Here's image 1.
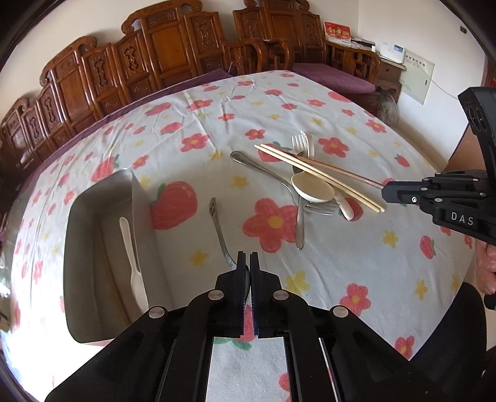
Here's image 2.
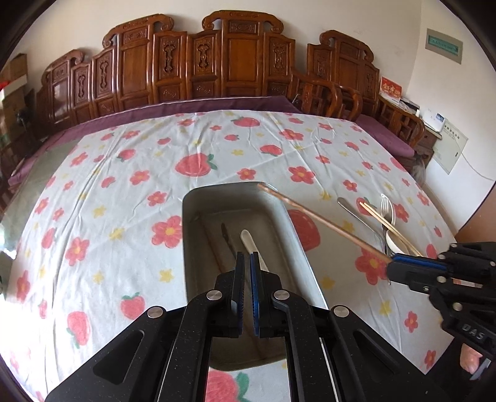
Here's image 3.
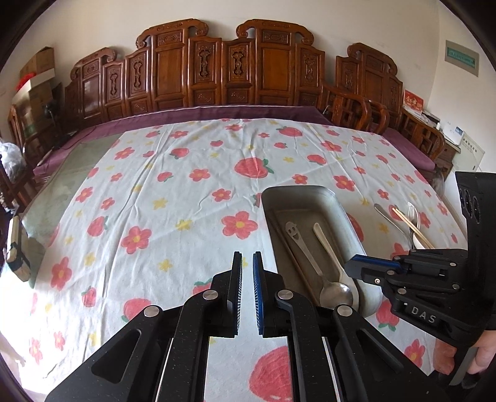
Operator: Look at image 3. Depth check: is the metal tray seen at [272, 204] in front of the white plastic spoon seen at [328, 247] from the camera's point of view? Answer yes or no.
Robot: no
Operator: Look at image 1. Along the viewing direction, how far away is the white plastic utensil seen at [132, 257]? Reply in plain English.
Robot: Somewhere near 7.7 in.
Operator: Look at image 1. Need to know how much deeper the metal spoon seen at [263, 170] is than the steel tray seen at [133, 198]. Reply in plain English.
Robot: The metal spoon seen at [263, 170] is 3.0 in farther back.
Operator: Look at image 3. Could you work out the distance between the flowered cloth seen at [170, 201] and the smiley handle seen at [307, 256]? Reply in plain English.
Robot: Straight line: 9.9 in.
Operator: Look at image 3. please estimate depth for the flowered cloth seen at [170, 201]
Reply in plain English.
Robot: Roughly 13.0 in from the viewpoint.
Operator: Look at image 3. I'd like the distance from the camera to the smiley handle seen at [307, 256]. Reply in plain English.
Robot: It's roughly 10.3 in from the lens.
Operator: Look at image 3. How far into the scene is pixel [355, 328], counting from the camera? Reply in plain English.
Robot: Around 2.1 in.
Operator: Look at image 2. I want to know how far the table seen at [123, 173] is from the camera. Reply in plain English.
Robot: It's 13.1 in away.
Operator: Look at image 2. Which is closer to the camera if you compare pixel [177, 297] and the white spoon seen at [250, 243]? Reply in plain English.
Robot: Pixel [177, 297], by the look of it.
